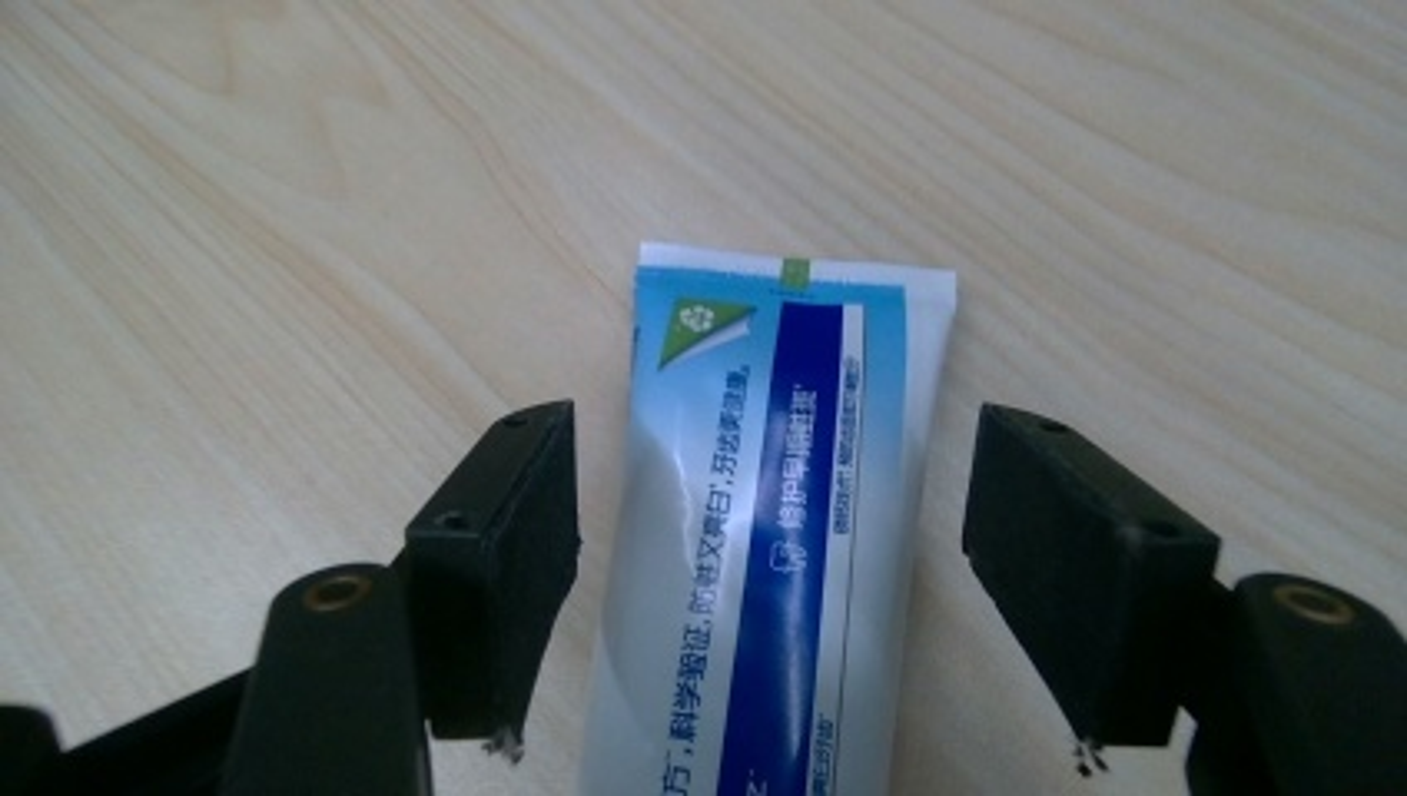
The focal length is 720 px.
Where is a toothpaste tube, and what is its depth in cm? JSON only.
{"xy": [788, 346], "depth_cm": 12.0}
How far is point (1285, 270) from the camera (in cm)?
14.0
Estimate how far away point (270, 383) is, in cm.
13.9
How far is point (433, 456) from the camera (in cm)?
13.3
